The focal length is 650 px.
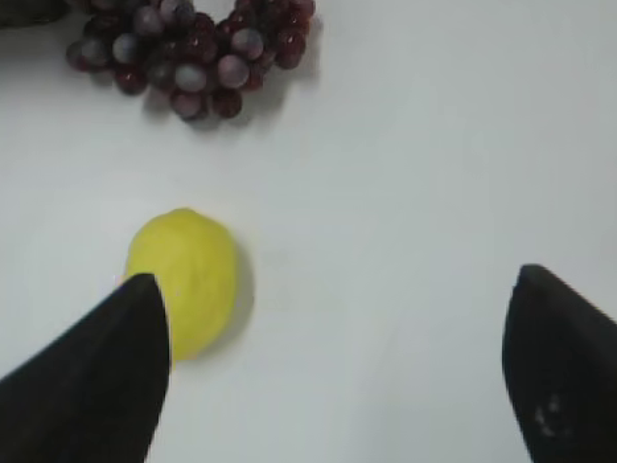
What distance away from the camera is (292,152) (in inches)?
16.11

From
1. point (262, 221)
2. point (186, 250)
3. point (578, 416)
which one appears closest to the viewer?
point (578, 416)

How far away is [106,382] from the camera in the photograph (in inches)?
3.65

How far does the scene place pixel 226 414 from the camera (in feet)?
1.260

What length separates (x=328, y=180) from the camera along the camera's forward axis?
40.8 centimetres

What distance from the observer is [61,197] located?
398 mm

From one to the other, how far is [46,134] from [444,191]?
0.813 feet

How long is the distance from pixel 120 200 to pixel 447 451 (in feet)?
0.800

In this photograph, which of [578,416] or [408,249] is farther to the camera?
[408,249]

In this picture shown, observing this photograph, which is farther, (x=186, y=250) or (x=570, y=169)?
(x=570, y=169)

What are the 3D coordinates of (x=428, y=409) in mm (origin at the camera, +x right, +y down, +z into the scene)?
(71, 105, 389)

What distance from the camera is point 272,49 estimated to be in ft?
1.234

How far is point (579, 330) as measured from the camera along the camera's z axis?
95mm

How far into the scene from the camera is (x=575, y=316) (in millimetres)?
99

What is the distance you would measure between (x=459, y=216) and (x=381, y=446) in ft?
0.478

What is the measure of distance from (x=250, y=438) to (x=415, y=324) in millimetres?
116

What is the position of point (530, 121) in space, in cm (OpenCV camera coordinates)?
(14.8, -7.3, 42.1)

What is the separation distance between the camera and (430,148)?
414 millimetres

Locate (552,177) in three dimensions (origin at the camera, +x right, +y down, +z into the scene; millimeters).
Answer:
(160, -35, 415)

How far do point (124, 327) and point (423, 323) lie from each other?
1.038ft

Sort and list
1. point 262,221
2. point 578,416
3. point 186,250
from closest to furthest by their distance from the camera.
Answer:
1. point 578,416
2. point 186,250
3. point 262,221

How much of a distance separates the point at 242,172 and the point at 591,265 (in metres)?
0.229

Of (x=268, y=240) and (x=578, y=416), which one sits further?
(x=268, y=240)
